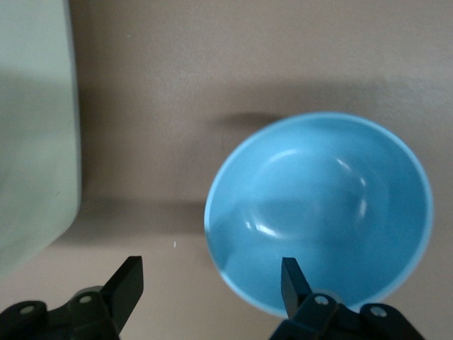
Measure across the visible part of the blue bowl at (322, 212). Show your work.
Real size ≈ 14.1 cm
Edges: (204, 223), (432, 203)
Size in pixels = √((432 − 204)² + (223 − 203)²) = 229 px
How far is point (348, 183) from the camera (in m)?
0.199
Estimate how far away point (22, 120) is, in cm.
13.6
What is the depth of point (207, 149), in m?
0.210
